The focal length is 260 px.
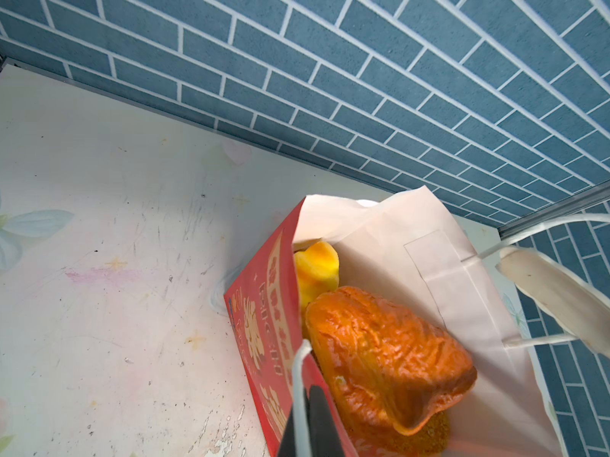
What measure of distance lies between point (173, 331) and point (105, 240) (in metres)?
0.143

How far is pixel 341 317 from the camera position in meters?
0.166

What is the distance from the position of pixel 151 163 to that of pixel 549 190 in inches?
35.55

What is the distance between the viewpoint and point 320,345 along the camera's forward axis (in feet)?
0.527

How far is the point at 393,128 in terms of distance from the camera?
48.6cm

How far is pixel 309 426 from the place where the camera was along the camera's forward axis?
68 millimetres

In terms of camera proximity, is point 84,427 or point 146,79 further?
point 146,79

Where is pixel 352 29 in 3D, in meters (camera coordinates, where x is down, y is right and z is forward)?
(-0.240, 0.062, 0.355)

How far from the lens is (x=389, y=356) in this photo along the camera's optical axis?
0.524ft

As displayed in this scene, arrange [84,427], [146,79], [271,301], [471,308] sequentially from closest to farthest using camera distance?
[271,301]
[471,308]
[84,427]
[146,79]

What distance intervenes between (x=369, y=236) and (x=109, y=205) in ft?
1.155

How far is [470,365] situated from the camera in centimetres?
17.1

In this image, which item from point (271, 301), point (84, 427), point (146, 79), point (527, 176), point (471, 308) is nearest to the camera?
point (271, 301)

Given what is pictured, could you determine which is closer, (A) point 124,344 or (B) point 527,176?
(A) point 124,344

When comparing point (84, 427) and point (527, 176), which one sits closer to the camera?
point (84, 427)

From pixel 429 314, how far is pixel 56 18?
21.49 inches

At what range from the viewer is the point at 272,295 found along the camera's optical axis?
0.156 m

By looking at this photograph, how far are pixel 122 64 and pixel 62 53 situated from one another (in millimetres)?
76

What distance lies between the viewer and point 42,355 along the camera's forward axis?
0.878 feet

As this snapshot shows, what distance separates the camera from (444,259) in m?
0.197

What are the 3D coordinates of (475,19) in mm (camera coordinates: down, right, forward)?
(-247, 218, 348)

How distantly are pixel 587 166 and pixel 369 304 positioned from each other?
29.31 inches

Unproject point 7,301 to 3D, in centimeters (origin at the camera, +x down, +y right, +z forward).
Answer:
(7.3, -32.2, 27.5)
